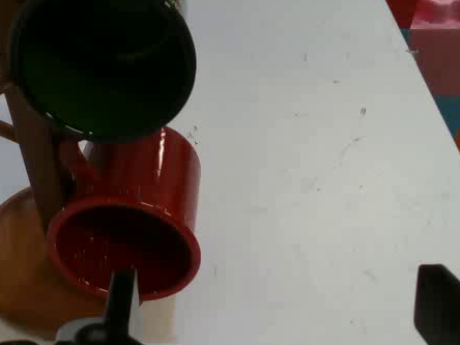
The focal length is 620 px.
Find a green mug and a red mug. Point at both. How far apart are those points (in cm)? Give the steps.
Green mug: at (103, 55), depth ≈ 37.7 cm
Red mug: at (128, 216), depth ≈ 47.5 cm
Difference in the image plane ≈ 10.4 cm
Depth difference = 47.5 - 37.7 = 9.8 cm
Straight-line distance = √(difference in the image plane² + depth difference²) = √(10.4² + 9.8²) = 14.3 cm
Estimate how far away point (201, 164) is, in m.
0.57
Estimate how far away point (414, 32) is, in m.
1.10
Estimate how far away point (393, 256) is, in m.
0.49
